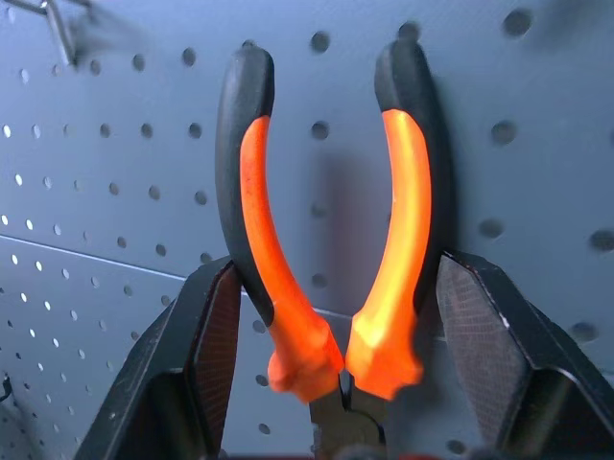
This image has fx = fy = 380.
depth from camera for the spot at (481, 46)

0.096 m

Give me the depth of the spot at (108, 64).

0.146 m

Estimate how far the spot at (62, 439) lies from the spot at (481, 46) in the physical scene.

0.316 m

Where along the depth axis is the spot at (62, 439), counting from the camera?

0.248 m

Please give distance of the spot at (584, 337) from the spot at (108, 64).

0.185 m

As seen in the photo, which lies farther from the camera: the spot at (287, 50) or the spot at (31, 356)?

The spot at (31, 356)

